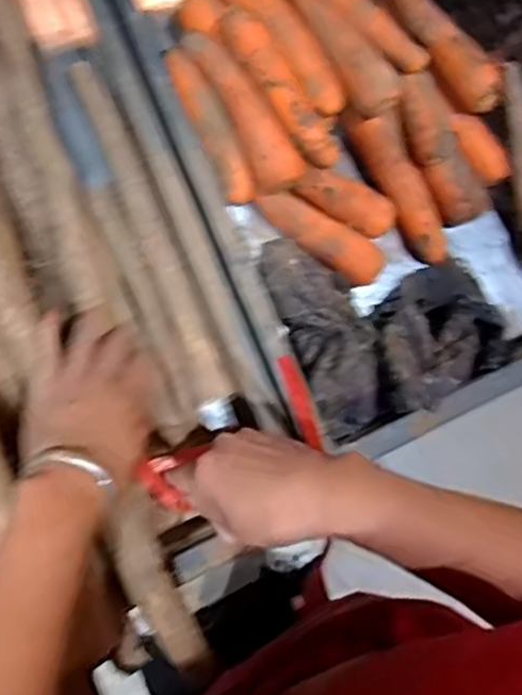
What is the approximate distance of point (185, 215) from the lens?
1.799 ft

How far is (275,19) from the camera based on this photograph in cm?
56.9

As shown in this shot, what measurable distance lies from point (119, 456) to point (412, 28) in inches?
20.23

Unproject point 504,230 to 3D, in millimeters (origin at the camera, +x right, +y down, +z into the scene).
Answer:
(250, -125, 669)

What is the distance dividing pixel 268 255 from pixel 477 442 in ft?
3.187

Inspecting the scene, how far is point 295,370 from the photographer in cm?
55.3

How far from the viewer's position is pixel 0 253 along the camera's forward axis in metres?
0.473

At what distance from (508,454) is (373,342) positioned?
991 millimetres

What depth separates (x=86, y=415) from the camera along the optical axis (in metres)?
0.432

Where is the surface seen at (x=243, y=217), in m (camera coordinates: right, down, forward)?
(-0.018, -0.135, 0.646)

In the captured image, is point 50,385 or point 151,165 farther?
point 151,165

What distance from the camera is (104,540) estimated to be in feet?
1.637

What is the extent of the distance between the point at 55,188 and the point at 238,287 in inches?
7.29

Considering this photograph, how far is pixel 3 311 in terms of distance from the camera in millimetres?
460

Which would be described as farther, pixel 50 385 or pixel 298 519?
pixel 50 385

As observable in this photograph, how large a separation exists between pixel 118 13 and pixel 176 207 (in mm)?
204

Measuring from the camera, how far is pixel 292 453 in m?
0.437

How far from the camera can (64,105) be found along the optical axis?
1.991ft

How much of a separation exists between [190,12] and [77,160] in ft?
0.626

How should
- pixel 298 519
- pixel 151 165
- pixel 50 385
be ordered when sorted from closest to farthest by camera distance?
pixel 298 519
pixel 50 385
pixel 151 165

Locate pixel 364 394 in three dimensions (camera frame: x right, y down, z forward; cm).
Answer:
(8.6, 3.1, 57.7)

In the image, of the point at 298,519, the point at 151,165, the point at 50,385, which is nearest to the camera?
the point at 298,519
